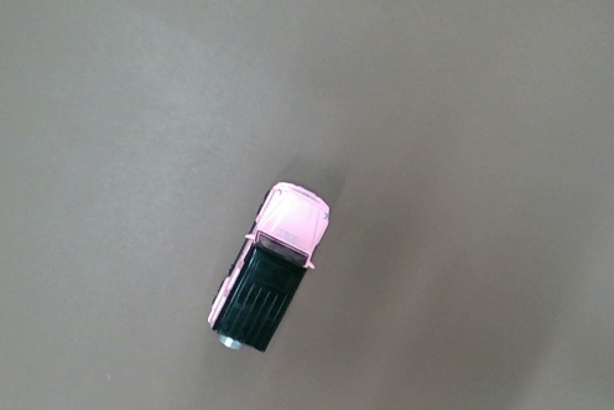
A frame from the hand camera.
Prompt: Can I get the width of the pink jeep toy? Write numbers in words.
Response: Fifty-one millimetres

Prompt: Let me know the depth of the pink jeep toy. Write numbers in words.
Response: Three hundred fifty millimetres

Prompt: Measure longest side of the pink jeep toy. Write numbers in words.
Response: One hundred thirty-one millimetres

